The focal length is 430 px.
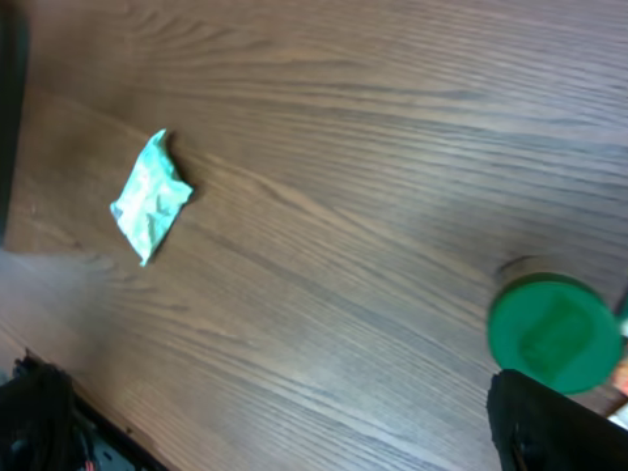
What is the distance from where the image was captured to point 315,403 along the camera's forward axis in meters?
0.402

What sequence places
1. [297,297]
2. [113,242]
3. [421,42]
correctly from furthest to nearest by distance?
[113,242], [297,297], [421,42]

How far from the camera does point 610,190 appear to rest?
29.4 centimetres

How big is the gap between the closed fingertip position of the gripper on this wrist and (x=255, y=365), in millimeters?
348

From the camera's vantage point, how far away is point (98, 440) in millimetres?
501

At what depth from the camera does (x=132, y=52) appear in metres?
0.444

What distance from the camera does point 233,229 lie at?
417 mm

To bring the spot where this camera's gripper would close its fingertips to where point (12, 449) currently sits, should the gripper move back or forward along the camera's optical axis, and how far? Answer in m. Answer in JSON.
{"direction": "back", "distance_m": 0.020}

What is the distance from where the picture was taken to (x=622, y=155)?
0.289 meters

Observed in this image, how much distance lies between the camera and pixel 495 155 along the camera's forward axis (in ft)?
1.046

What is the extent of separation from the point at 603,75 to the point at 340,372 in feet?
0.985

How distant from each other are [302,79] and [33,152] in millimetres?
391

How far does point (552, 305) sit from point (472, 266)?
9.5cm

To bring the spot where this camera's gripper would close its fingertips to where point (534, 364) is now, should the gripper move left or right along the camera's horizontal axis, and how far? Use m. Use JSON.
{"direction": "right", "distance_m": 0.130}

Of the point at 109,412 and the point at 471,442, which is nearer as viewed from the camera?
the point at 471,442

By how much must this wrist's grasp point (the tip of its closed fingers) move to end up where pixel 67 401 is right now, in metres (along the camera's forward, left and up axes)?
(0.000, 0.051, -0.004)

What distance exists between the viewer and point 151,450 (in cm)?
50.0

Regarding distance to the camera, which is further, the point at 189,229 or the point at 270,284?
the point at 189,229

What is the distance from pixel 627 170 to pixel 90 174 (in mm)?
514

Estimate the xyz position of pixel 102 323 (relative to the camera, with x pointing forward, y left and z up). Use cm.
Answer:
(51.1, 26.3, -11.0)

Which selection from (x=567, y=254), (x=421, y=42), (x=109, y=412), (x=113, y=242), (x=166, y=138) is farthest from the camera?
(x=109, y=412)

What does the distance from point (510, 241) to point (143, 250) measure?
34.7cm

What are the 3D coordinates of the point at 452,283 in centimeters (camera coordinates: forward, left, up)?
(34.1, -10.8, -3.8)

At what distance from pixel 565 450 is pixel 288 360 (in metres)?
0.352

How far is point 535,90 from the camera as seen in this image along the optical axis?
30.4 centimetres

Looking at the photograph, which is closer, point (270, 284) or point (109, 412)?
point (270, 284)

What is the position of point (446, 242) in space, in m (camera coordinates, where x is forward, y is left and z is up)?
(0.339, -0.103, -0.006)
